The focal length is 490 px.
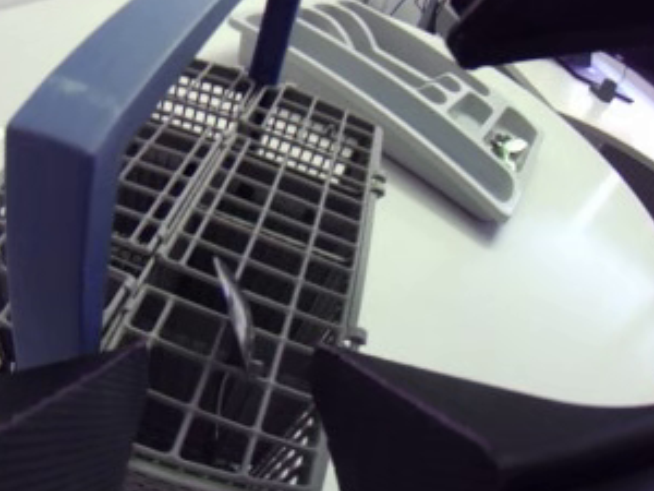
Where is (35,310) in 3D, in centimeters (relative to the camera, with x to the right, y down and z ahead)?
(-5.2, 1.2, 7.7)

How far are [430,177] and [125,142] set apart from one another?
1.413 ft

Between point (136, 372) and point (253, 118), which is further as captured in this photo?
point (253, 118)

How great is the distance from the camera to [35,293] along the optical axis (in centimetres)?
7.5

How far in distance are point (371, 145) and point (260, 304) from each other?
0.125 meters

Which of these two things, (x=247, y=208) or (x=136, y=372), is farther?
(x=247, y=208)

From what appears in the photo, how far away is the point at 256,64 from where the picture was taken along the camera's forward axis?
260 millimetres

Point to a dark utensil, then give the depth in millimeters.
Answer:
(238,313), 151 millimeters

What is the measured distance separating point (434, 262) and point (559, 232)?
218 mm

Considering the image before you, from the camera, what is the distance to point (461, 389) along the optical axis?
2.86 inches

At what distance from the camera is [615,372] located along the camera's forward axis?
1.317ft

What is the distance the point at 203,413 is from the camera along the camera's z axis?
128mm

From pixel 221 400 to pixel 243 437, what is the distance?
0.013 metres

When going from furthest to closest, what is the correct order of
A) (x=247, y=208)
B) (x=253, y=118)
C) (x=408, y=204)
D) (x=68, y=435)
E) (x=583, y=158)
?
1. (x=583, y=158)
2. (x=408, y=204)
3. (x=253, y=118)
4. (x=247, y=208)
5. (x=68, y=435)

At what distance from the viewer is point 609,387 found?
38.3cm

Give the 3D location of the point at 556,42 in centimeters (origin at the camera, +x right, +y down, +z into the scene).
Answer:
(6.5, -5.3, 11.6)

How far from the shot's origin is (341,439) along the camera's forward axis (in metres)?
0.095

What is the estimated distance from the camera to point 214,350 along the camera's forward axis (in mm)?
143
